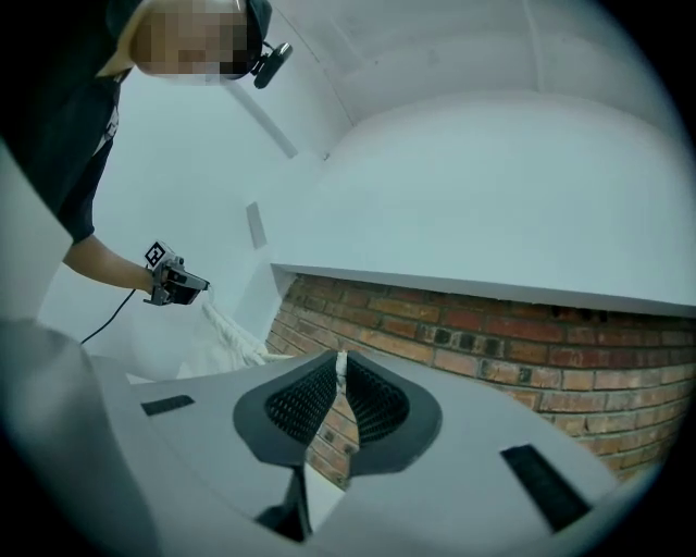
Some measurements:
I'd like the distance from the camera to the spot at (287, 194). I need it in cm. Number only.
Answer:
81.7
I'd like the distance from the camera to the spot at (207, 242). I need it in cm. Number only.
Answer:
65.1
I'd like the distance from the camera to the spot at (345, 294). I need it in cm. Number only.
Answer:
64.0
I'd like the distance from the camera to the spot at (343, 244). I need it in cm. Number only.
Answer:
55.5
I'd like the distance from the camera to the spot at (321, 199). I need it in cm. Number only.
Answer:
81.5
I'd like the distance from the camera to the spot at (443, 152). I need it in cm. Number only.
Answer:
52.0
